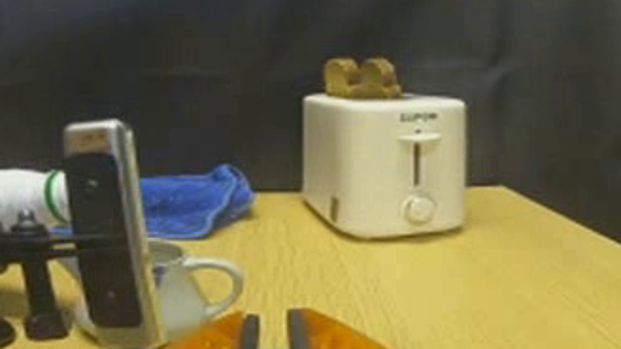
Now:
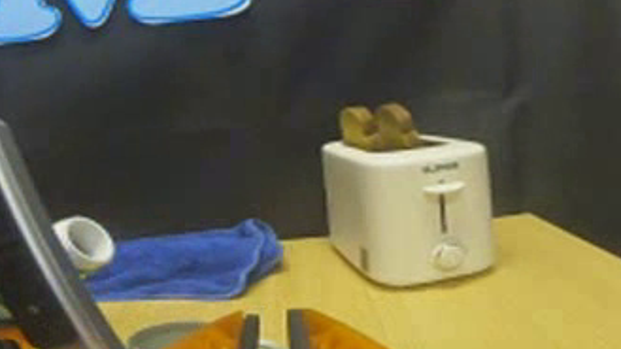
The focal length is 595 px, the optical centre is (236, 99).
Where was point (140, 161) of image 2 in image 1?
[125, 101]
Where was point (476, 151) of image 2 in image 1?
[456, 106]
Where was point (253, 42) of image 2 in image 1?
out of view
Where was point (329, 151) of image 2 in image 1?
[311, 101]
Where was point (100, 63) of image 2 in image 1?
[95, 1]
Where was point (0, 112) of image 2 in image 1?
out of view
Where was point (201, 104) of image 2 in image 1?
[190, 50]
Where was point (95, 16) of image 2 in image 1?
out of view
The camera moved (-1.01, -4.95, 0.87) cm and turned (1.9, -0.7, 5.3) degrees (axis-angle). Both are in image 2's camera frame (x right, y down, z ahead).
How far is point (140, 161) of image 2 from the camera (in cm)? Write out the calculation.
Match in image 1: (125, 101)
Lens distortion: too large to triangulate
Estimated depth ≈ 75.9 cm
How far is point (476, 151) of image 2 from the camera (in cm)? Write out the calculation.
Match in image 1: (456, 106)
Lens distortion: too large to triangulate
Estimated depth ≈ 50.0 cm
